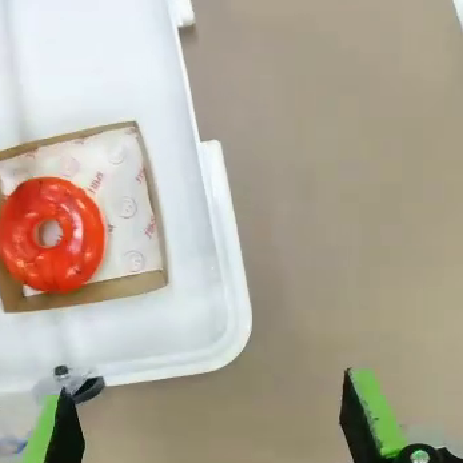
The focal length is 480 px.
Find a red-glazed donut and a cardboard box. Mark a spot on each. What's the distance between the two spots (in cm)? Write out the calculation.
Red-glazed donut: pixel (62, 266), depth ≈ 37.0 cm
Cardboard box: pixel (100, 291), depth ≈ 38.2 cm
Gap in the image plane ≈ 3.5 cm
Depth gap = 38.2 - 37.0 = 1.2 cm
Total distance = sqrt(gap in the image plane^2 + depth gap^2) = sqrt(3.5^2 + 1.2^2) = 3.7 cm
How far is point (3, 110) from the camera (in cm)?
40.1
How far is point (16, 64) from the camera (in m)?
0.396
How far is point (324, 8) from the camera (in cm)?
37.0
